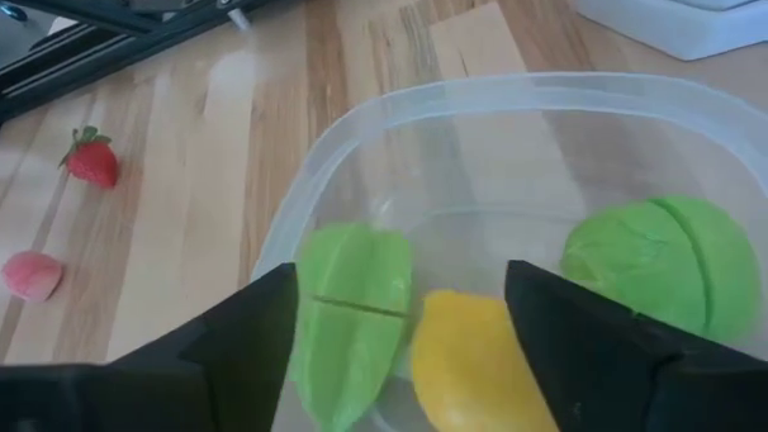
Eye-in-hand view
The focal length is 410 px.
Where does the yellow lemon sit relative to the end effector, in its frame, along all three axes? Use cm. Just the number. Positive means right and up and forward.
2.2, -3.4, -0.7
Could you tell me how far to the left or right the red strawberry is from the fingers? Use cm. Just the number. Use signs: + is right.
-21.2
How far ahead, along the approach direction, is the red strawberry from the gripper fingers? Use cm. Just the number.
19.4
